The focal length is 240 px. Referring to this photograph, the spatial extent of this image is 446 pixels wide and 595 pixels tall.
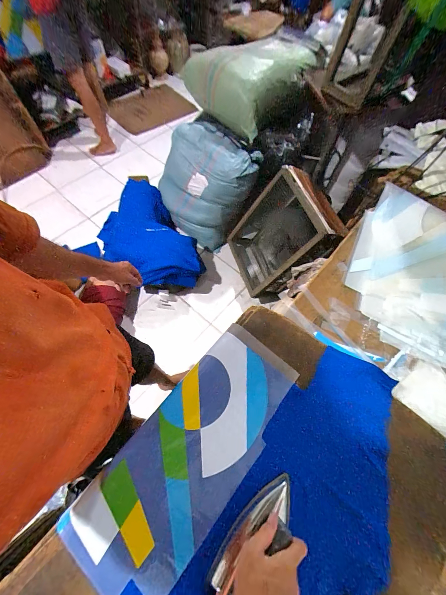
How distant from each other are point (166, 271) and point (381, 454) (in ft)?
3.71

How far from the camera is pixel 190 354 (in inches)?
56.84

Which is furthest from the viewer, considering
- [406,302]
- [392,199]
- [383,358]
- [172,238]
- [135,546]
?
[172,238]

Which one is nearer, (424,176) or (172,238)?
(424,176)

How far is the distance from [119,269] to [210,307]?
3.156 feet

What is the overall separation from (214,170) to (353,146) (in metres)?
1.09

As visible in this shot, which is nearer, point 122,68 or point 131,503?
point 131,503

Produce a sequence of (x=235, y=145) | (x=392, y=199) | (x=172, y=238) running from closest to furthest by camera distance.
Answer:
(x=392, y=199), (x=235, y=145), (x=172, y=238)

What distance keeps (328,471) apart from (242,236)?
4.371 feet

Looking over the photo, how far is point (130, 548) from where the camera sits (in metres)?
0.42

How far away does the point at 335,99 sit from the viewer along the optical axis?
1219 millimetres

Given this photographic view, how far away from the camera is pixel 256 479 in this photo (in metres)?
0.49

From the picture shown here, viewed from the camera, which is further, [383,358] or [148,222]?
[148,222]

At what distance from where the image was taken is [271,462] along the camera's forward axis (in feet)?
1.66

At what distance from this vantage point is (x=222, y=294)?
5.175 feet

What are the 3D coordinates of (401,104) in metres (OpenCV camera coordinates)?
(1.002, -1.085, 1.345)

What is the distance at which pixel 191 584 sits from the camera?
40.7cm

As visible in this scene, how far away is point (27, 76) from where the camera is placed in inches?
66.87

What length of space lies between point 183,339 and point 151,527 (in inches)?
40.76

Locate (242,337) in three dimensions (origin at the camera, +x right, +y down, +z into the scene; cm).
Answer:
(5.1, 10.2, 61.2)

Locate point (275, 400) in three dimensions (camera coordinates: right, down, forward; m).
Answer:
(0.122, 0.242, 0.561)

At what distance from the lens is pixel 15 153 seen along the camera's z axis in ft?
5.92

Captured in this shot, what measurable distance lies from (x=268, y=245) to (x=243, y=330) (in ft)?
3.65
